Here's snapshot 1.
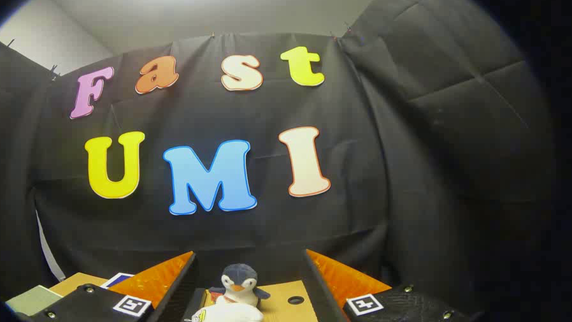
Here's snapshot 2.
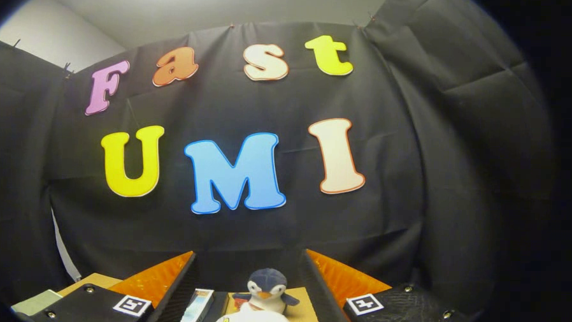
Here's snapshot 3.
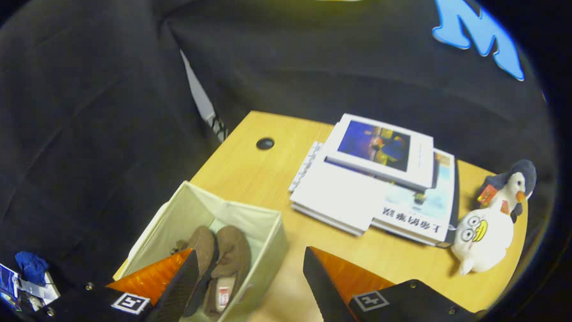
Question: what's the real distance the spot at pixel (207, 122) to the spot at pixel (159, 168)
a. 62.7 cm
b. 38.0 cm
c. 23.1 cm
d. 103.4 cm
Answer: b

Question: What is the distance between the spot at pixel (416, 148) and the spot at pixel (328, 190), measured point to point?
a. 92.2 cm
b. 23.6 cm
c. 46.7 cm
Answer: b

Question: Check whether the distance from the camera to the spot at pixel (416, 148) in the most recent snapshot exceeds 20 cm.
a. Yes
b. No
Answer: a

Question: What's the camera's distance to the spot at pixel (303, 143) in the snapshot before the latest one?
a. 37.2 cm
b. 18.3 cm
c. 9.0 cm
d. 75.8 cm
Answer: d

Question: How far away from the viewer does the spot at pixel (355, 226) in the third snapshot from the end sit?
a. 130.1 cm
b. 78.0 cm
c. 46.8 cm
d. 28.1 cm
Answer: b

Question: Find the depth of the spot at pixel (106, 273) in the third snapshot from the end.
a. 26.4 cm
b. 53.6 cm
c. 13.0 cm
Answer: b

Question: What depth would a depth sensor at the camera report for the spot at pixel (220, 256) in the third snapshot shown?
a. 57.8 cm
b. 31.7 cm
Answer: b

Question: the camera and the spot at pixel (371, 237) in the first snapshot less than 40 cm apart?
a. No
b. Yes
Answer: a

